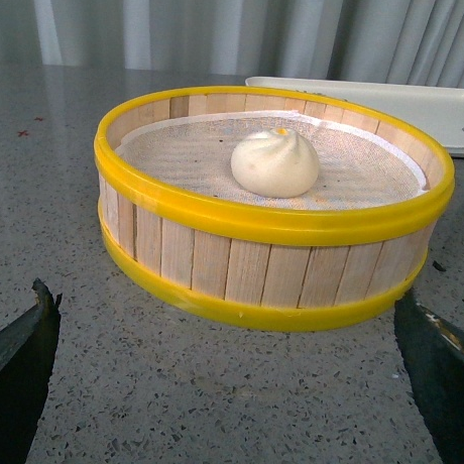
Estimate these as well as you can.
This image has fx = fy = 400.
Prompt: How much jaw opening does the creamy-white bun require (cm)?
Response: 5.7 cm.

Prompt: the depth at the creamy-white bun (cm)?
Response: 25.1 cm.

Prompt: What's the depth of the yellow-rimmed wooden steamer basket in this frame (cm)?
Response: 18.3 cm.

